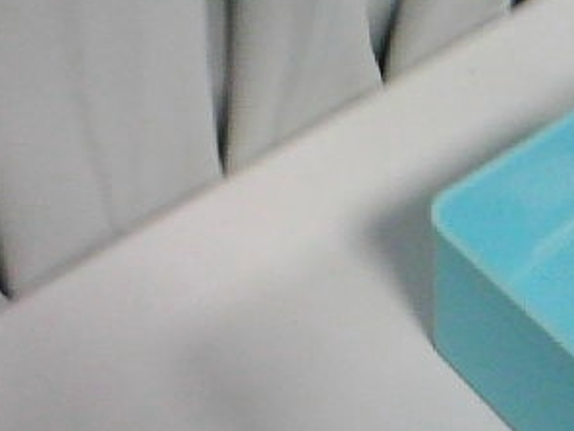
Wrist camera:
Find the distance between the surface at [225, 254] and the camera. (Unit: millimeters)
485
Is the camera closer to the surface at [474, 53] than to the surface at [524, 408]?
No.
Calculate the distance from the surface at [213, 393] to the surface at [325, 51]. (Unit: millimeters)
173
What depth does the camera see the surface at [213, 393] at, in millimeters?
438
depth of the surface at [325, 51]
(Unit: millimeters)
467
Next, the distance between the surface at [242, 128] and the surface at [82, 373]. (Unit: millimeters)
142
